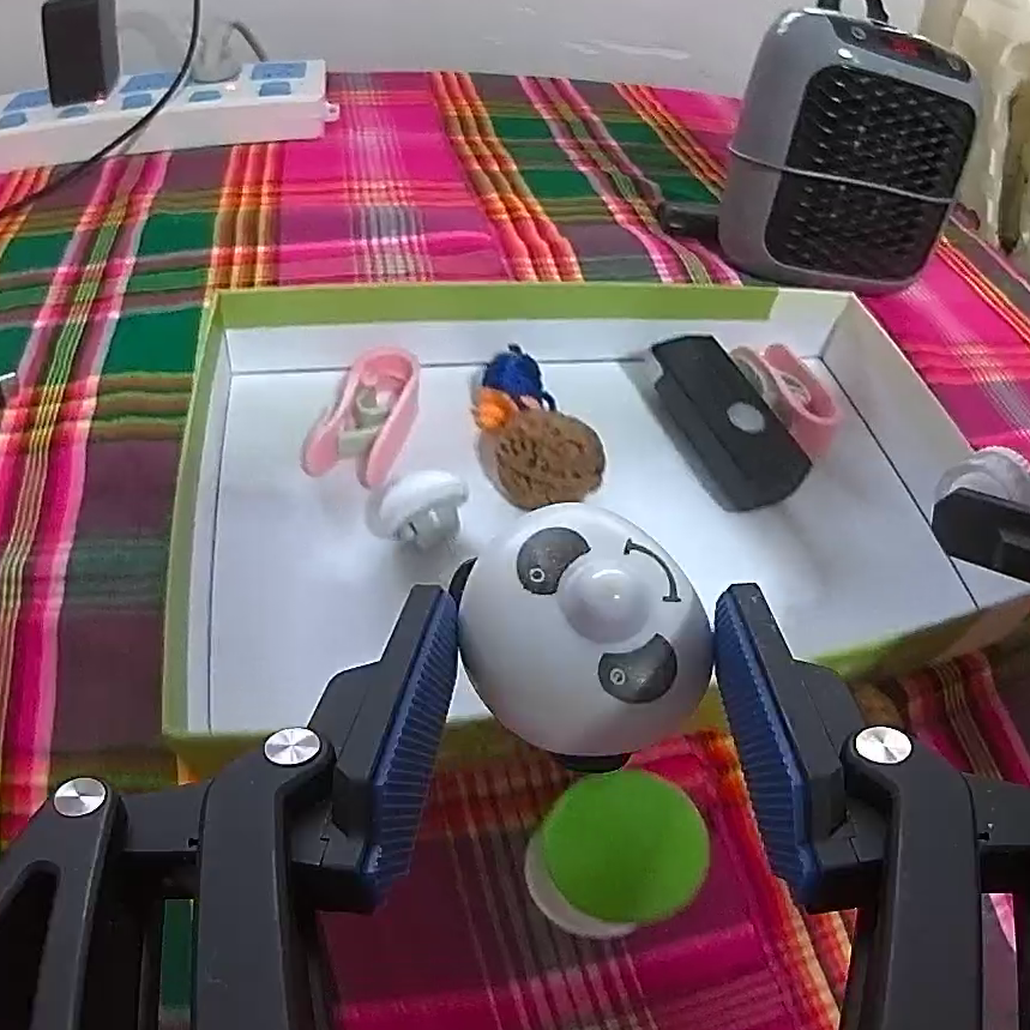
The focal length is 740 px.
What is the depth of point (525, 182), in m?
0.377
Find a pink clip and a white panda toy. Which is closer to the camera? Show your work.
Pink clip: pixel (787, 383), depth ≈ 26.9 cm
White panda toy: pixel (580, 626), depth ≈ 11.1 cm
Comparison: 11.1 < 26.9
Answer: white panda toy
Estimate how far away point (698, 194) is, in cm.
41.0
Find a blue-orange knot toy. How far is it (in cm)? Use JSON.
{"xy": [513, 383], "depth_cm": 23.5}
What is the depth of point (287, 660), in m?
0.169
